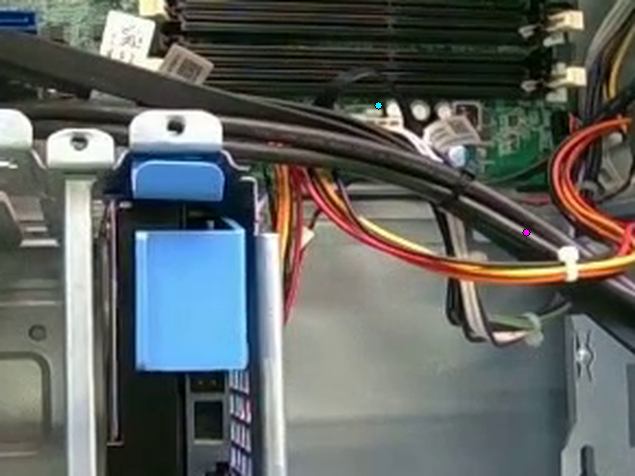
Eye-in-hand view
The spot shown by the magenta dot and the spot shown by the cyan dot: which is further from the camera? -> spot shown by the cyan dot
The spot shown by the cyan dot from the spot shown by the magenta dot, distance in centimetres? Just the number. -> 8.6
